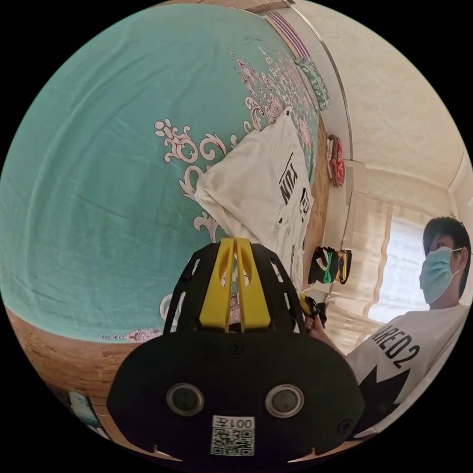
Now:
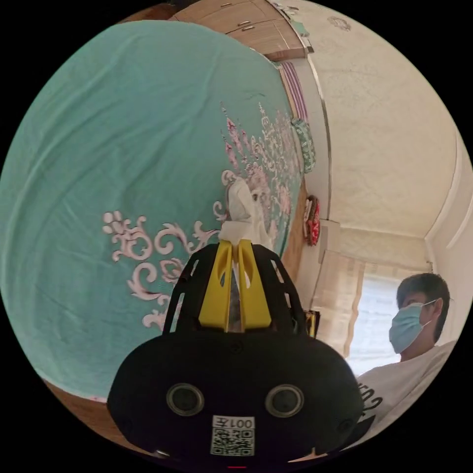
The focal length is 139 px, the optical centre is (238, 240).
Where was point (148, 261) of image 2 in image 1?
[195, 164]
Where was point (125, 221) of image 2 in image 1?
[173, 129]
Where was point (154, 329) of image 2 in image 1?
[203, 233]
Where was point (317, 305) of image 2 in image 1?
[347, 247]
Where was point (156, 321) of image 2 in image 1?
[205, 225]
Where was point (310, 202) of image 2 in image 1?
[331, 142]
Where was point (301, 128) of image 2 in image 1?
[307, 67]
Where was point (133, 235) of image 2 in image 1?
[181, 140]
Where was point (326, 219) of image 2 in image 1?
[350, 159]
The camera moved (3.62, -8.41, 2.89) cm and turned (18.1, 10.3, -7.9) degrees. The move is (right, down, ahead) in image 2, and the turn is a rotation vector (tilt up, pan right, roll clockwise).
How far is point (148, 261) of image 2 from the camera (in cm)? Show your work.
In image 1: (195, 164)
Lens distortion: too large to triangulate
Depth by eye ≈ 15.3 cm
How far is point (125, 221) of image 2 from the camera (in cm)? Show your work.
In image 1: (173, 129)
Lens distortion: too large to triangulate
Depth by eye ≈ 12.4 cm
